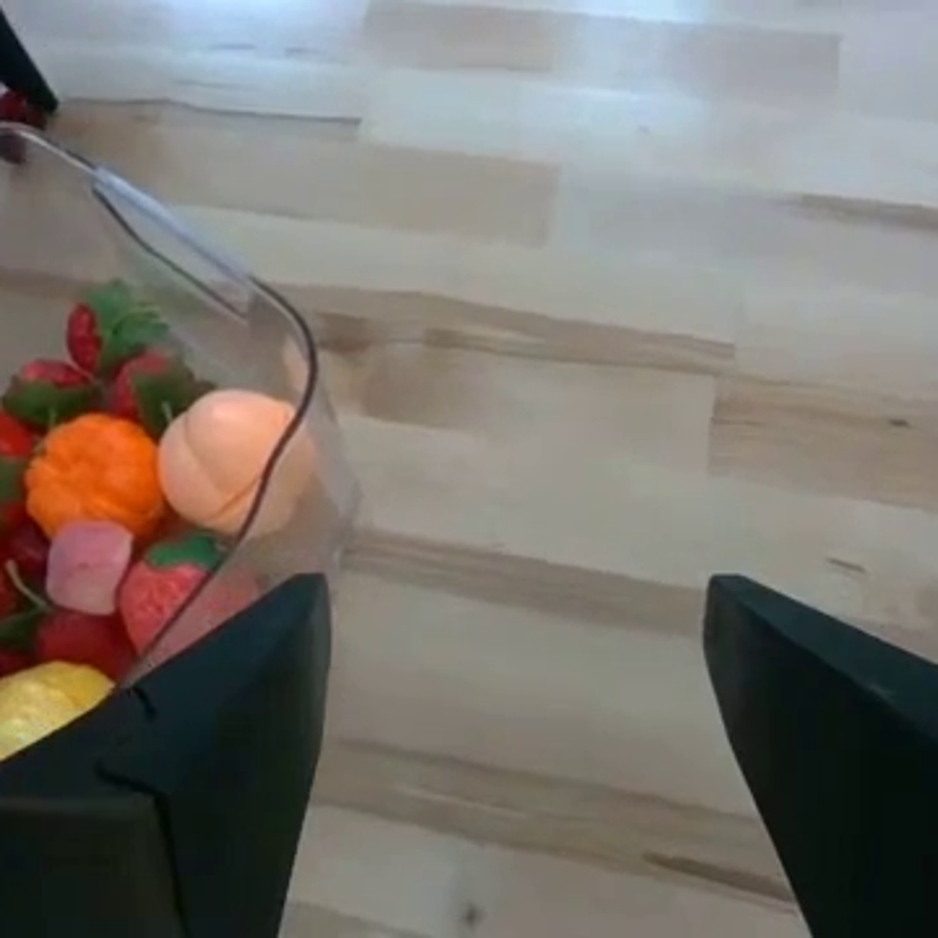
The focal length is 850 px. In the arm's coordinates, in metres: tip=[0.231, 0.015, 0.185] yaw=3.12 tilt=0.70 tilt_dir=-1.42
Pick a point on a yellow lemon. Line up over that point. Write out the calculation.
Yellow lemon: pixel (37, 699)
Where the gripper would land: (572, 702)
Error right in the image ≈ -0.166 m
Error up in the image ≈ -0.002 m
Image right, in the arm's axes = (cos(yaw), sin(yaw)) = (cos(3.12), sin(3.12)) = (-1.000, 0.022)
Image up, in the arm's axes = (-sin(yaw), cos(yaw)) = (-0.022, -1.000)
Move = error right × image right + error up × image up = -0.166 × (-1.000, 0.022) + (-0.002) × (-0.022, -1.000) = (0.166, -0.002) m
Target = tip + move = (0.231, 0.015) + (0.166, -0.002) = (0.397, 0.013) m
Length of the move = √(0.166² + (-0.002)²) = 0.166 m
Lined up already (within 0.02 m)? 0.166 ≥ 0.02, so no
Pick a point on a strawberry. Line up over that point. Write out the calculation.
Strawberry: pixel (113, 326)
Where the gripper would land: (572, 702)
Error right in the image ≈ -0.173 m
Error up in the image ≈ 0.141 m
Image right, in the arm's axes = (cos(yaw), sin(yaw)) = (cos(3.12), sin(3.12)) = (-1.000, 0.022)
Image up, in the arm's axes = (-sin(yaw), cos(yaw)) = (-0.022, -1.000)
Move = error right × image right + error up × image up = -0.173 × (-1.000, 0.022) + 0.141 × (-0.022, -1.000) = (0.170, -0.145) m
Target = tip + move = (0.231, 0.015) + (0.170, -0.145) = (0.401, -0.130) m
Length of the move = √(0.170² + (-0.145)²) = 0.223 m
Lined up already (within 0.02 m)? 0.223 ≥ 0.02, so no
